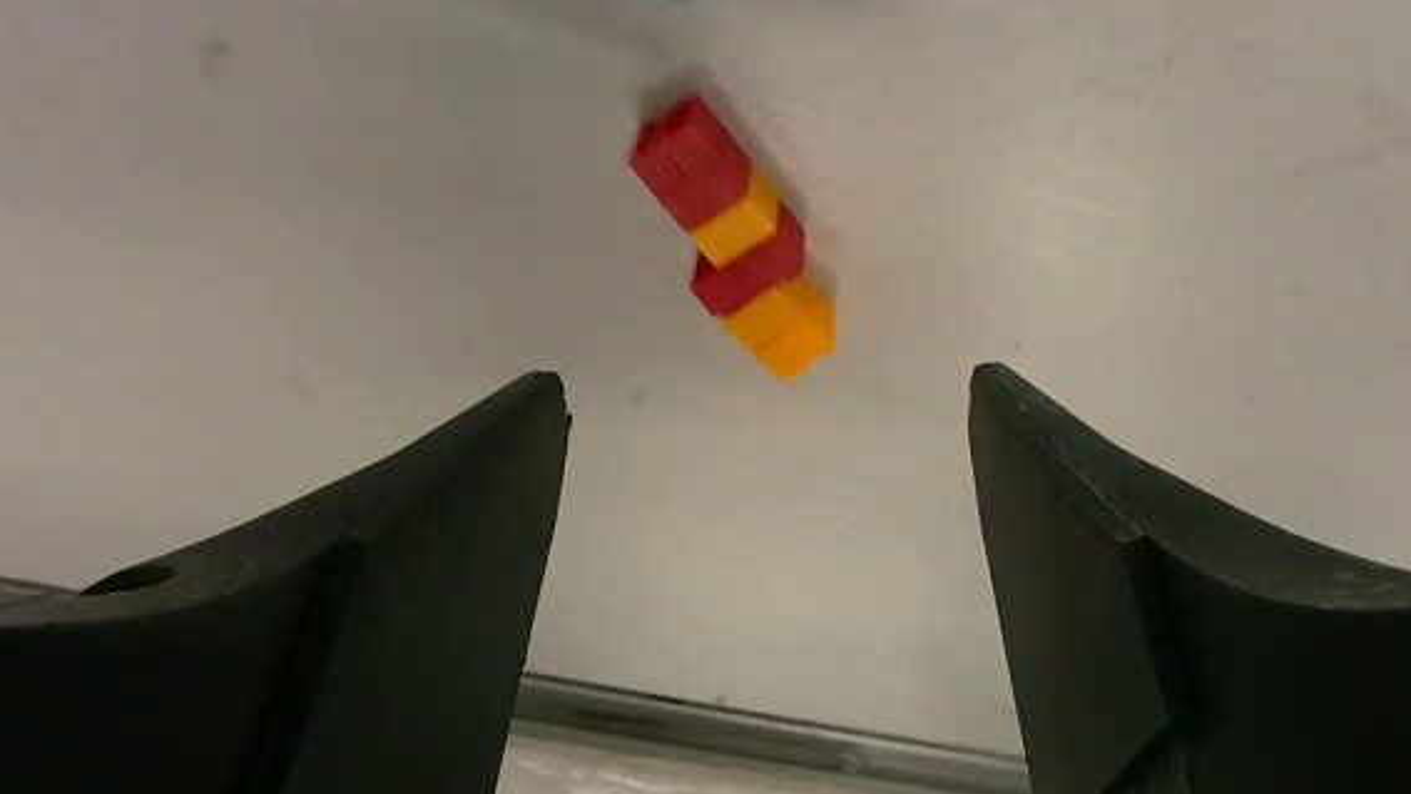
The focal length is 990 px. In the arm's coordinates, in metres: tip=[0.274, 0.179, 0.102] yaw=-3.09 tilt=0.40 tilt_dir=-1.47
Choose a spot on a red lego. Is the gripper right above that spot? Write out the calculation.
Red lego: at (727, 287)
Where the gripper would land: (783, 207)
Error right in the picture ≈ -0.012 m
Error up in the picture ≈ -0.016 m
Picture right, in the arm's axes = (cos(yaw), sin(yaw)) = (cos(-3.09), sin(-3.09)) = (-0.999, -0.052)
Picture up, in the arm's axes = (-sin(yaw), cos(yaw)) = (0.052, -0.999)
Move = error right × picture right + error up × picture up = -0.012 × (-0.999, -0.052) + (-0.016) × (0.052, -0.999) = (0.011, 0.017) m
New position = tip + move = (0.274, 0.179) + (0.011, 0.017) = (0.285, 0.196) m
Length of the move = √(0.011² + 0.017²) = 0.02025 m
Lined up (within 0.02 m)? 0.02025 ≥ 0.02, so no
